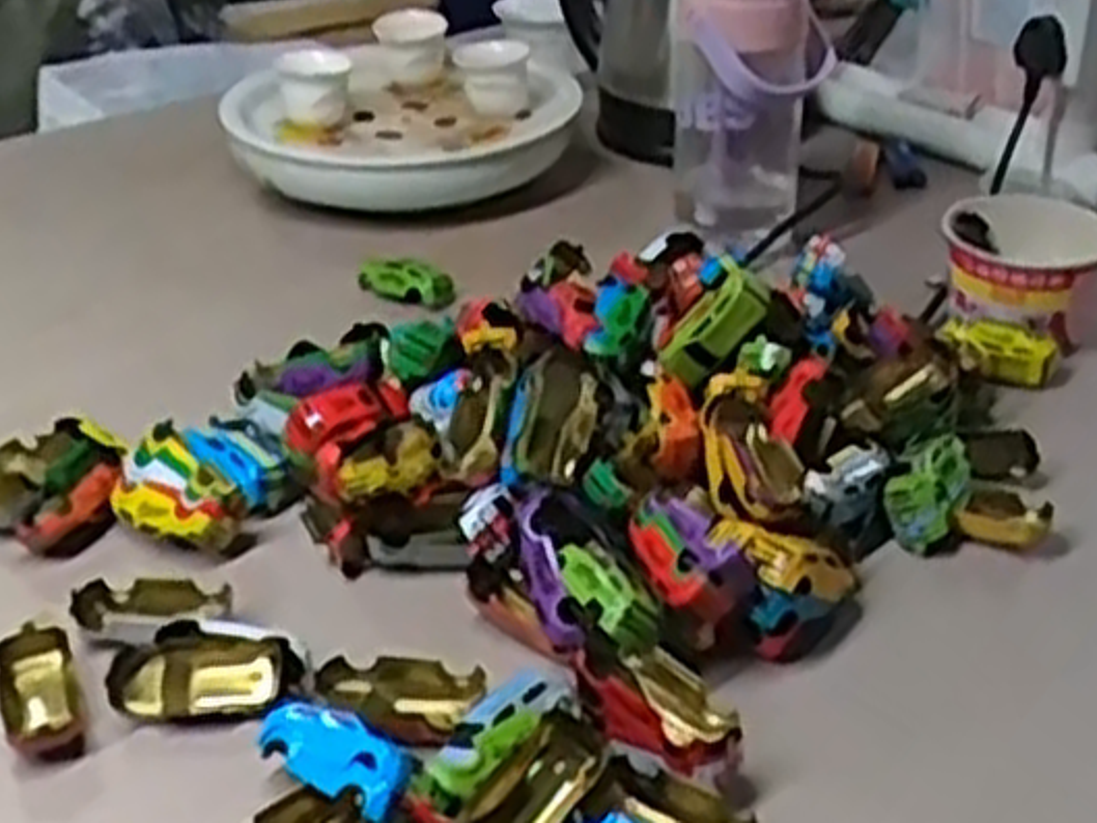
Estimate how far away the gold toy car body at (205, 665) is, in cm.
57.5
